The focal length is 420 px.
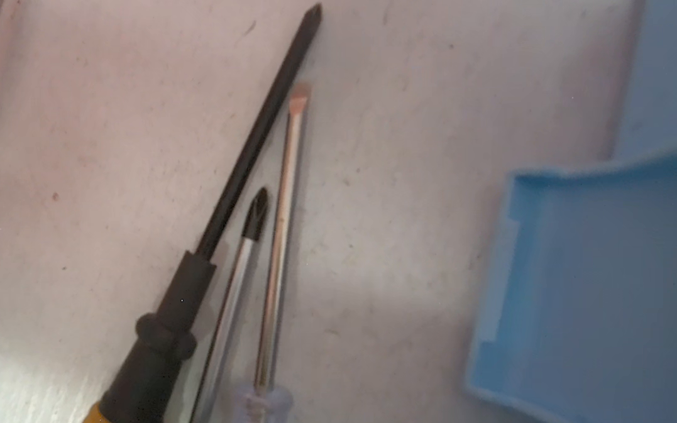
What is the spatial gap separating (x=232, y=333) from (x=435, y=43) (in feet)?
0.275

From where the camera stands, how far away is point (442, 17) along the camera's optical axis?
119 mm

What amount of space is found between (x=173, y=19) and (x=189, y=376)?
90 mm

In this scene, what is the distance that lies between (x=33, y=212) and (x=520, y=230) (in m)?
0.121

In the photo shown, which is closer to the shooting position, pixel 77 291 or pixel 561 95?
pixel 77 291

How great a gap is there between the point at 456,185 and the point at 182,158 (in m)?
0.069

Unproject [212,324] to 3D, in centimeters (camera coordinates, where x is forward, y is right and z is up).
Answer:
(10.4, -3.3, -2.8)

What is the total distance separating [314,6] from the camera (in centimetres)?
11.4

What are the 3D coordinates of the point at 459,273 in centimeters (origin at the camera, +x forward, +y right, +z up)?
(11.4, 2.7, -1.5)

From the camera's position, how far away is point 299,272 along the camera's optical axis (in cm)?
10.9

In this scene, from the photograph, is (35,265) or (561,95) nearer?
(35,265)

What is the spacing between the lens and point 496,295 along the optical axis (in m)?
0.105

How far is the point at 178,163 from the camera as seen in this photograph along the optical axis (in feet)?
0.352

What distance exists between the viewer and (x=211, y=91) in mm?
110

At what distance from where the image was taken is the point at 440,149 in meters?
0.116

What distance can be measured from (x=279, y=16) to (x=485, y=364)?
0.093m

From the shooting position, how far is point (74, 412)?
97mm

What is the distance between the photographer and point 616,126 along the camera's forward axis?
4.78 inches

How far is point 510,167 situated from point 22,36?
0.435 feet

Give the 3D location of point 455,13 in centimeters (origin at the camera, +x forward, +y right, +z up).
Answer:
(12.0, 2.5, 4.4)
